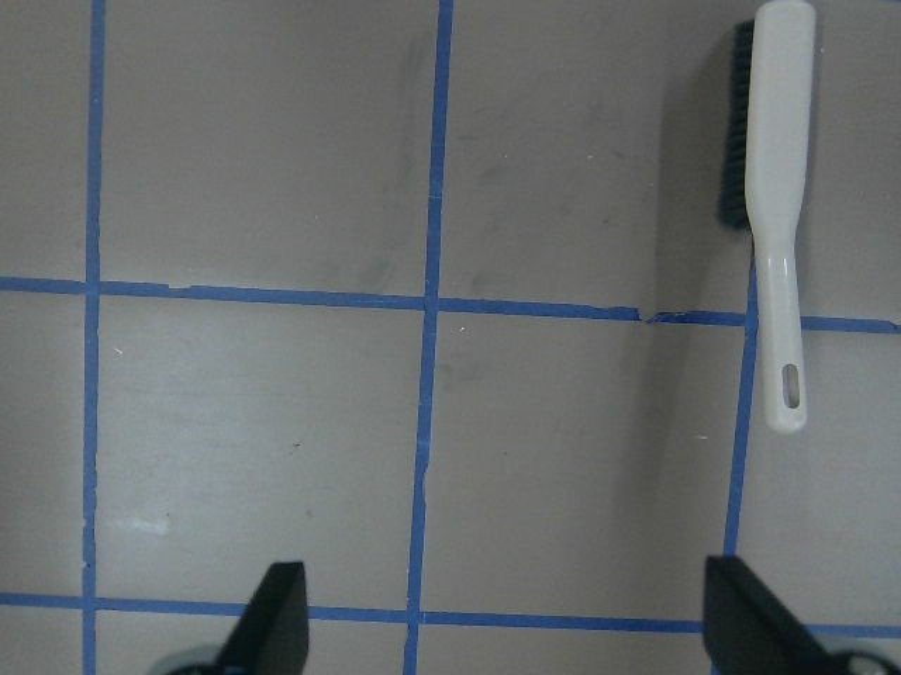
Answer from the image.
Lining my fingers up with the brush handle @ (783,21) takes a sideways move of 20 cm right.
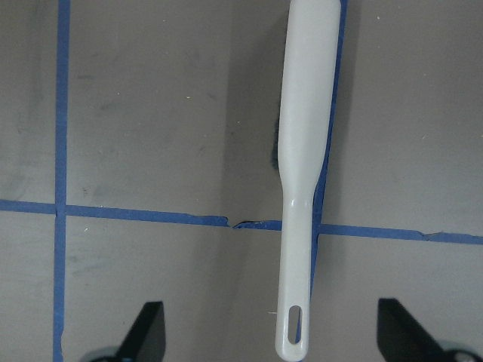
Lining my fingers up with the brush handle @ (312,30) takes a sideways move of 4 cm right.
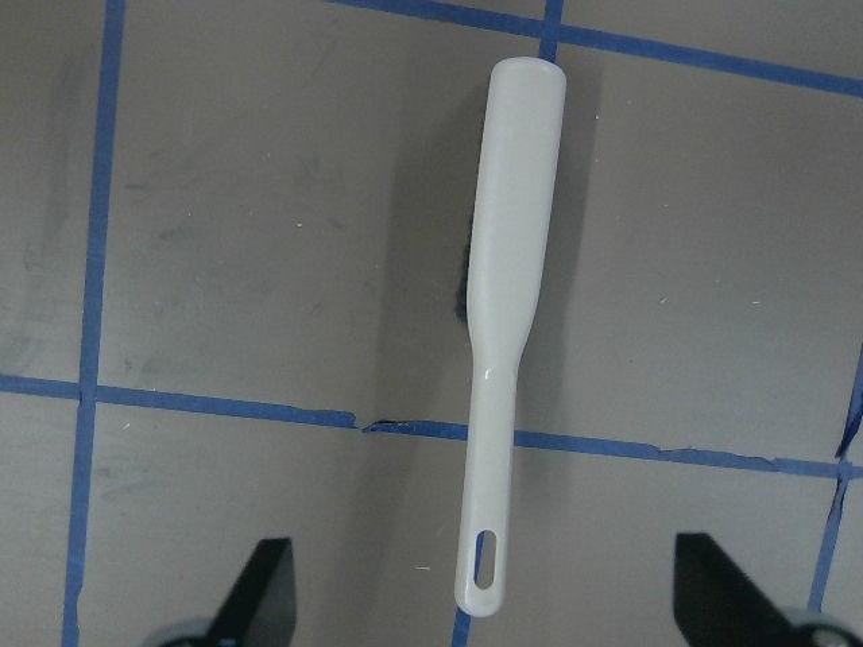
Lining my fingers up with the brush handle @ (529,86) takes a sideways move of 3 cm right.
